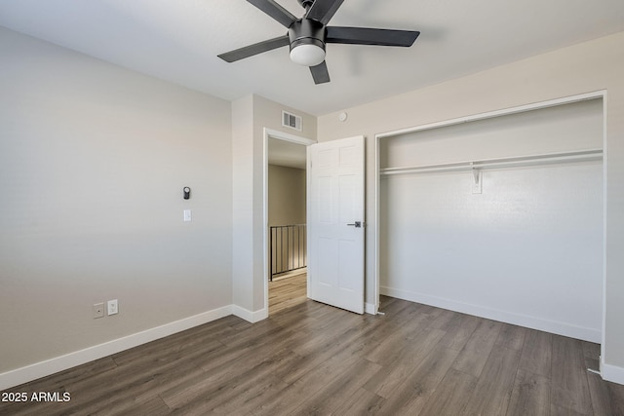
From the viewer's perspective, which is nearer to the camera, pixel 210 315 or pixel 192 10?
pixel 192 10

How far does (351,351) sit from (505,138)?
9.09 ft

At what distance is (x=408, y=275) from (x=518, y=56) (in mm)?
2706

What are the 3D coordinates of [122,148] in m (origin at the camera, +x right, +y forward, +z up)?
(-1.75, 2.52, 0.55)

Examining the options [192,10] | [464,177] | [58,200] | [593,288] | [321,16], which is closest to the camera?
[321,16]

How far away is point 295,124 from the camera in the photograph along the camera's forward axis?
3623 mm

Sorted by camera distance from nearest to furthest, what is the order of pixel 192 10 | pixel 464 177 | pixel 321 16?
pixel 321 16
pixel 192 10
pixel 464 177

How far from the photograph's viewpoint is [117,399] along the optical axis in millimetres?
1868

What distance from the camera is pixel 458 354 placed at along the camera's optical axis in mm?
2428

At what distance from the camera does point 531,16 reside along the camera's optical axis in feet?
6.16

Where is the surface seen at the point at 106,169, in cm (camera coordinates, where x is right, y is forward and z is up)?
(-183, 243, 35)

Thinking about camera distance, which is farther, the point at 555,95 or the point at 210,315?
the point at 210,315

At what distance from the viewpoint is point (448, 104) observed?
2875 millimetres

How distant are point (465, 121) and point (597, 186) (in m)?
1.33

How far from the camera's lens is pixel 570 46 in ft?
7.34

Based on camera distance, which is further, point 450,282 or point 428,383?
point 450,282

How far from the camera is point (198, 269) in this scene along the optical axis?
3068 millimetres

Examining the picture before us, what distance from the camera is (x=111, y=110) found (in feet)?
8.07

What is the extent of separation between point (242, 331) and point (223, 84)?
264 centimetres

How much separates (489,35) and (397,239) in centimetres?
253

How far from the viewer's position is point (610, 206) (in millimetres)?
2049

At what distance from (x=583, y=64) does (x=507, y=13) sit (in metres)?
0.94

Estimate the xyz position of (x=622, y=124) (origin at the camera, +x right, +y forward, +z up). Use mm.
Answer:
(2300, 2018, 621)
